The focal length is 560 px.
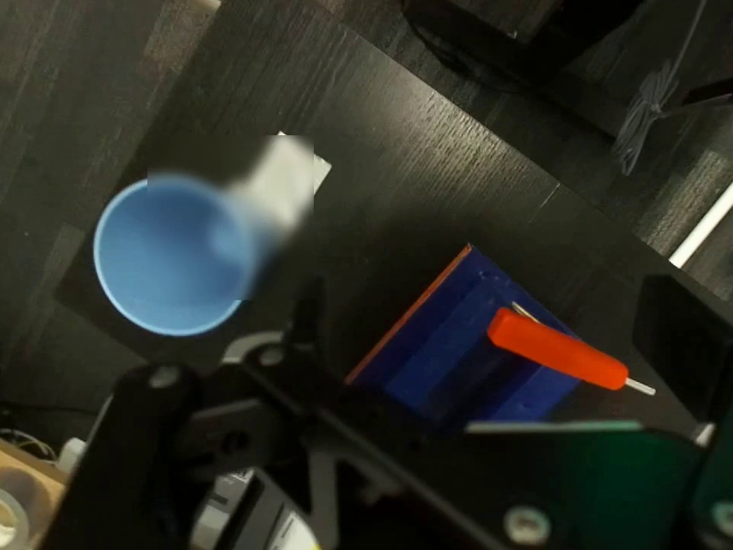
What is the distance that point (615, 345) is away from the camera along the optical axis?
0.487 meters

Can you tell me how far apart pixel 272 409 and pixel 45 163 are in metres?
1.600

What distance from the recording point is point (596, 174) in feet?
4.442

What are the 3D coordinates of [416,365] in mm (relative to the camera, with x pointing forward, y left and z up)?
(482, -43, -78)

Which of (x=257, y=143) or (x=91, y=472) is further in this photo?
(x=257, y=143)

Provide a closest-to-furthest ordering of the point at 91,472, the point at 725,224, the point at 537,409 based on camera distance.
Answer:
the point at 91,472 < the point at 537,409 < the point at 725,224

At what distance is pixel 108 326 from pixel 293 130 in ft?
0.865

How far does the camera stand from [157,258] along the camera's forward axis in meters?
0.437

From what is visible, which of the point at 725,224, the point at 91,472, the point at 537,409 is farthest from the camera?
the point at 725,224

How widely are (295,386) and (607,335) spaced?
0.451 metres

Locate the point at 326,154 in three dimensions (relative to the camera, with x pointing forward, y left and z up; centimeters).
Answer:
(51.0, 3.6, 10.9)

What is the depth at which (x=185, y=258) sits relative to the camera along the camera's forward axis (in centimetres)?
46.2

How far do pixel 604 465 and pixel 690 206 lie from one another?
1473mm

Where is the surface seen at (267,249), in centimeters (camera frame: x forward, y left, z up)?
(52.5, 9.1, 2.4)

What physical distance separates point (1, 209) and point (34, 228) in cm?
10.0

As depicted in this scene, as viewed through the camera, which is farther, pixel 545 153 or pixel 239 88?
pixel 545 153

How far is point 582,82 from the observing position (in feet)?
4.261

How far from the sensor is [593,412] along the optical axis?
499 mm

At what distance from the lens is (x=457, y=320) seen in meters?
0.475

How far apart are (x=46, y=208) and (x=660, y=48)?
1544 mm

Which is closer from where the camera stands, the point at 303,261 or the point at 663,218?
the point at 303,261

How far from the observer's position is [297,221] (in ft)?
1.708

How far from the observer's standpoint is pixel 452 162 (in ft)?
1.631
